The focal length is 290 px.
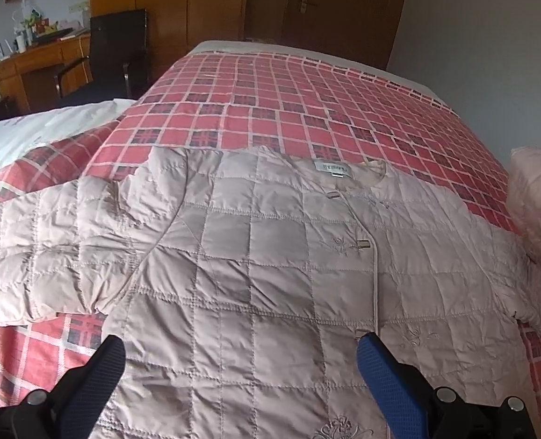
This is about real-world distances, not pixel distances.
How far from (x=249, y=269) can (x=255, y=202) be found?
0.091 meters

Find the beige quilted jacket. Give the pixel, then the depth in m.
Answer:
[255, 290], 0.242 m

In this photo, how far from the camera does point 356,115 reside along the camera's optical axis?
58.1cm

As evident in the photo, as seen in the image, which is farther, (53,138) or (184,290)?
(53,138)

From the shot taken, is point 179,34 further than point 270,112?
Yes

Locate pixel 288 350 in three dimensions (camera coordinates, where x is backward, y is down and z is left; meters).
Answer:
(-0.206, 0.100, -0.015)

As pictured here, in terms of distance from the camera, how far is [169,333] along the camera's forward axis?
196 mm

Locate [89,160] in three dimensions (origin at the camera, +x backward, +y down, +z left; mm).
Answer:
(-394, -104, 290)

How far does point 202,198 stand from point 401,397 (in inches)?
11.03

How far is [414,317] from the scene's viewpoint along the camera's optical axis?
0.247 meters

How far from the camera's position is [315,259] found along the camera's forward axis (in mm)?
280

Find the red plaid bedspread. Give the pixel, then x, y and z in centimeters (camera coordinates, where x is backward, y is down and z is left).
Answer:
[288,99], at (-57.1, -25.4, -4.2)

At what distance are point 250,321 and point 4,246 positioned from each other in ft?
0.946

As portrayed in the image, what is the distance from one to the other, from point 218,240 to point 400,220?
0.231 meters

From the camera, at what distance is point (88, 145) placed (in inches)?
15.92

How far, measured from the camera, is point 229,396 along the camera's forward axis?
0.569 feet

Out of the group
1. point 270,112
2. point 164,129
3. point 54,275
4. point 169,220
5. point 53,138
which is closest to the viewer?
point 54,275

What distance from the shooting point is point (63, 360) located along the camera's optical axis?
0.579 feet

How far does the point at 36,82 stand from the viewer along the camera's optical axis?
1.702 meters
